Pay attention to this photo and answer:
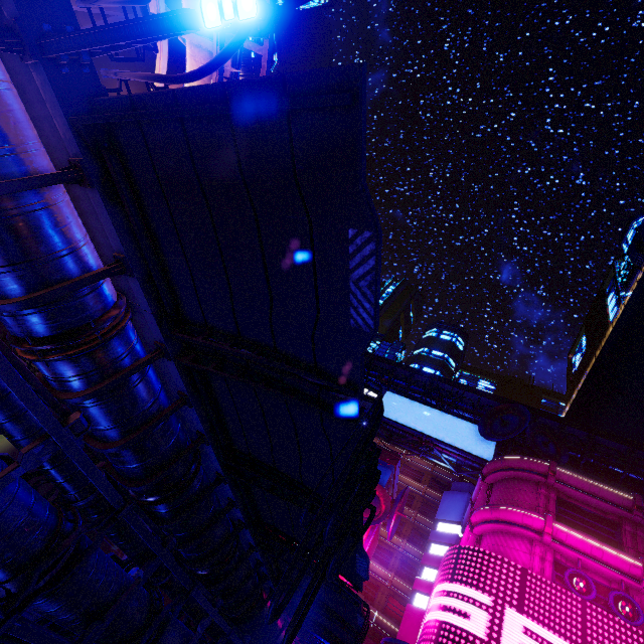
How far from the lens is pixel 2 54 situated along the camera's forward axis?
4566 millimetres

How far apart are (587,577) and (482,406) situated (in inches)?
738

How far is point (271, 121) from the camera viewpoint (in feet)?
11.2

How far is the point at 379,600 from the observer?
42312mm

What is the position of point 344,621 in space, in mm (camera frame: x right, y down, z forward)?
(935, 12362, 13297)

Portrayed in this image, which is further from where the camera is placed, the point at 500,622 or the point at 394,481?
the point at 394,481

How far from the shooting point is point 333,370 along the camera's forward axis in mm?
5004

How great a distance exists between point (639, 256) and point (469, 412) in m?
63.3

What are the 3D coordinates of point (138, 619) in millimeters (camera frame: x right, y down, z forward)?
(-4941, 8001, 8664)

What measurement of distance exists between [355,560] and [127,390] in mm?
7406

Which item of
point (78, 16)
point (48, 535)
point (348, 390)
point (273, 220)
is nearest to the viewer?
point (273, 220)

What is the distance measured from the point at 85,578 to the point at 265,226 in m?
8.56

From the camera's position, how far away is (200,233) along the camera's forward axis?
5.03 metres

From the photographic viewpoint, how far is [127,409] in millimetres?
6695

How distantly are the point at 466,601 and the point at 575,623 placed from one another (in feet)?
17.6

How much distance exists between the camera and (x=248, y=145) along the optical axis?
3740mm

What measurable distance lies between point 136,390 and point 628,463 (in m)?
42.5

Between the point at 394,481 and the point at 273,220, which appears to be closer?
the point at 273,220

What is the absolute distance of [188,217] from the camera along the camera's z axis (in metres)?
4.97

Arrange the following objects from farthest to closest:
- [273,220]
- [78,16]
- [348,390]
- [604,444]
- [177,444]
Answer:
[604,444] > [78,16] > [177,444] > [348,390] > [273,220]

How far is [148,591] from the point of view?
9.57m

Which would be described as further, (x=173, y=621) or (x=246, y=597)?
(x=246, y=597)

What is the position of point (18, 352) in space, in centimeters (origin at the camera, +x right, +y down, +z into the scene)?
(-533, 54, 566)
